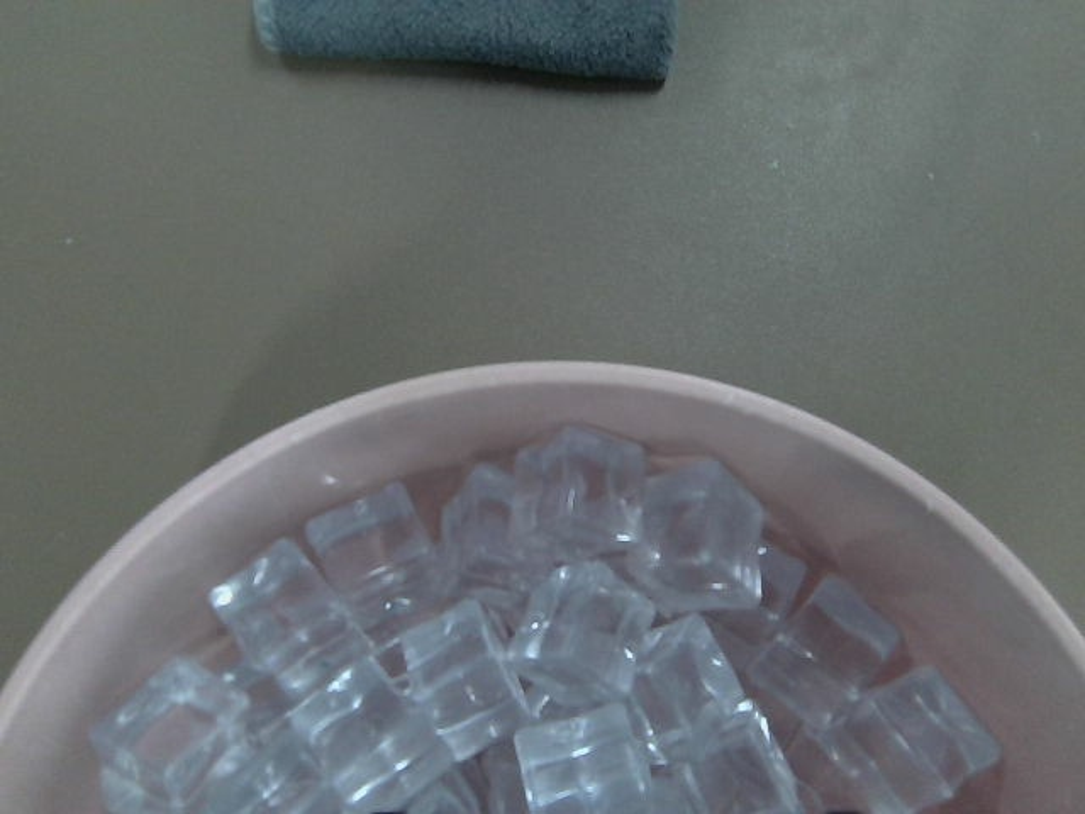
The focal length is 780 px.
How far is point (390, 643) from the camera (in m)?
0.171
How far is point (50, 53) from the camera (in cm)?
23.9
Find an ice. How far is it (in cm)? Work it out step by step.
Pixel: (585, 623)
Endpoints: (556, 699), (610, 571)
Apparent size = √((610 − 556)² + (699 − 571)²) = 139 px
True size ≈ 3.0 cm
Depth = focal length × true size ÷ apparent size = 780 × 3.0 ÷ 139 = 16.8 cm
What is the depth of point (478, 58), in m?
0.231
